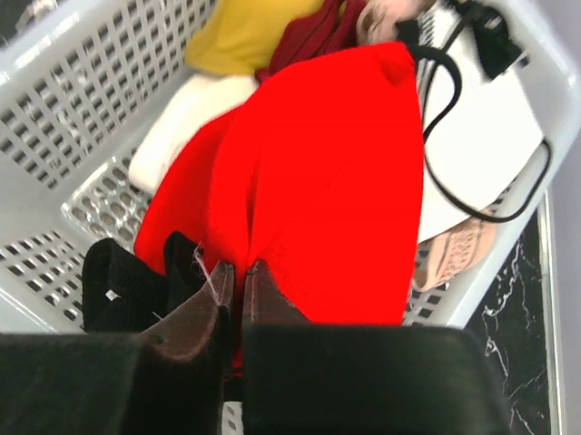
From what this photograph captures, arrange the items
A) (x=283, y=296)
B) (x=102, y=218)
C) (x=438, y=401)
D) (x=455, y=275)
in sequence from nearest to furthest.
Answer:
1. (x=438, y=401)
2. (x=283, y=296)
3. (x=455, y=275)
4. (x=102, y=218)

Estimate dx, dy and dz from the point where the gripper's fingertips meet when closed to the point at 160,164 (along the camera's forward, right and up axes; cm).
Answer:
(9.2, -6.3, 5.2)

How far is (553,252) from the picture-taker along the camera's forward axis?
1.426 ft

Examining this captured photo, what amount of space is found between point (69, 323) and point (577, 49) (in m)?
0.545

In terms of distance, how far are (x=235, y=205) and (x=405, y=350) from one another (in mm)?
97

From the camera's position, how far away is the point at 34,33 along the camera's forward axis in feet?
0.549

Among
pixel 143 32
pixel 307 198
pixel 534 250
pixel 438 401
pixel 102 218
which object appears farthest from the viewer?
pixel 534 250

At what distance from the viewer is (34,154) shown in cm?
20.4

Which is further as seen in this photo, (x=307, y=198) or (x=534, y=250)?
(x=534, y=250)

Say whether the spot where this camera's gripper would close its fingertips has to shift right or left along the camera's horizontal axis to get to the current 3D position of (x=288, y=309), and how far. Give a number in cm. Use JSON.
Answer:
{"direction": "right", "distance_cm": 1.8}

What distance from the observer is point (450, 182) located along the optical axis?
0.777ft

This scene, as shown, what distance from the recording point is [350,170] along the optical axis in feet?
0.455

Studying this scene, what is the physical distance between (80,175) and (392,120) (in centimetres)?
20.4

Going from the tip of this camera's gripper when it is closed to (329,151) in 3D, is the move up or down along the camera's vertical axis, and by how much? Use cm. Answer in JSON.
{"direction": "up", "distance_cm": 4.2}

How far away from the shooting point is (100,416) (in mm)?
28

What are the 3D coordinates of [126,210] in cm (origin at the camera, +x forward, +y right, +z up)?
(26.5, -11.4, 0.5)

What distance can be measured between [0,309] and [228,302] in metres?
0.119

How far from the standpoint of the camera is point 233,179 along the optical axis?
12.7 centimetres

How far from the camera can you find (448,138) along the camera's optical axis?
9.12 inches

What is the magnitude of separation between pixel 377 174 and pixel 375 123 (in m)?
0.018

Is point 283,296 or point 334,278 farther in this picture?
point 334,278

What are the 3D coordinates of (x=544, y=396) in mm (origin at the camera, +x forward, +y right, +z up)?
(395, 246, -174)

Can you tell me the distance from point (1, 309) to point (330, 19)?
0.228 metres

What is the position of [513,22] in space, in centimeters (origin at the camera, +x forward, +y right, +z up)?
(28.4, 15.4, 13.6)

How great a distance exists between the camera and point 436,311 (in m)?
0.239

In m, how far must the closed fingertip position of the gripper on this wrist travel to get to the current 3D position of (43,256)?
0.121

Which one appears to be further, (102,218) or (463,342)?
(102,218)
